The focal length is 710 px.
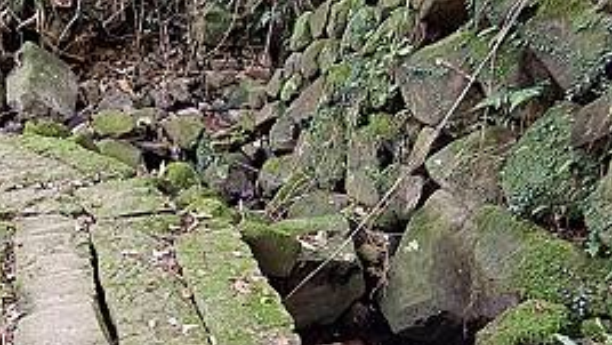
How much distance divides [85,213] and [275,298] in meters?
1.34

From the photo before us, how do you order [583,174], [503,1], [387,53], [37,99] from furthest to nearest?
1. [37,99]
2. [387,53]
3. [503,1]
4. [583,174]

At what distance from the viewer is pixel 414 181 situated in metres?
4.71

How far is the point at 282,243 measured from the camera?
3.91 metres

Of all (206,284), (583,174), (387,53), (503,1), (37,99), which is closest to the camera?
(206,284)

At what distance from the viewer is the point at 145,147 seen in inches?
255

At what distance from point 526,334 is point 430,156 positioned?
4.84 feet

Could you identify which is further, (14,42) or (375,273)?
(14,42)

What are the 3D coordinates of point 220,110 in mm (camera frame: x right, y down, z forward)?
(-876, -616, 7176)

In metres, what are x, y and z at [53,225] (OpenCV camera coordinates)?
(-1.30, 0.26, 3.49)

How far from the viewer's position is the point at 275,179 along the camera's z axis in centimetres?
611

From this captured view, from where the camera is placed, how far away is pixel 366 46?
5.58 meters

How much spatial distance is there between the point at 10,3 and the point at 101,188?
3.96 metres

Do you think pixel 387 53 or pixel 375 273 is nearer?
pixel 375 273

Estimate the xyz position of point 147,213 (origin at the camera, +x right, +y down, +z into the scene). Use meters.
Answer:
(-0.85, 0.22, 3.70)

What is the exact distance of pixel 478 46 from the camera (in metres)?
4.50

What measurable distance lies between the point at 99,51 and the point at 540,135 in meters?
5.24

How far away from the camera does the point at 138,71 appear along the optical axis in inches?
296

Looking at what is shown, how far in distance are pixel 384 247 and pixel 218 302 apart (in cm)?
194

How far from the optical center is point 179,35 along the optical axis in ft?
25.7

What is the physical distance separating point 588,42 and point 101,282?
2.60m

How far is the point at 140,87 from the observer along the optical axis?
7305 millimetres
